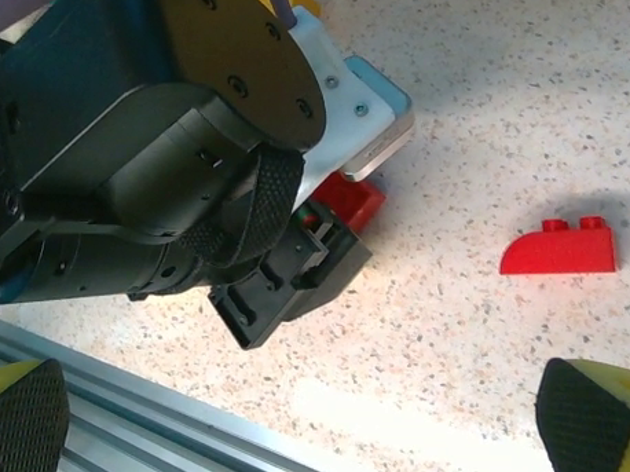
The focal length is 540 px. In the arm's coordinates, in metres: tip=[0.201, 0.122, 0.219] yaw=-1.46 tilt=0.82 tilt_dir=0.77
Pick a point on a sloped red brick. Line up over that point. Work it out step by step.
Sloped red brick: pixel (559, 249)
Where the gripper would land: (535, 309)
Offset right in the image ~ 0.017 m
Offset up in the image ~ 0.028 m
Image right, in the arm's axes = (cos(yaw), sin(yaw)) = (cos(-1.46), sin(-1.46)) = (0.111, -0.994)
Image up, in the arm's axes = (-sin(yaw), cos(yaw)) = (0.994, 0.111)
Move = offset right * image right + offset up * image up = 0.017 * (0.111, -0.994) + 0.028 * (0.994, 0.111) = (0.030, -0.014) m
Target = tip + move = (0.201, 0.122) + (0.030, -0.014) = (0.231, 0.108) m
Length of the move = sqrt(0.030**2 + (-0.014)**2) = 0.033 m
Lined up already (within 0.02 m)? 0.033 >= 0.02, so no
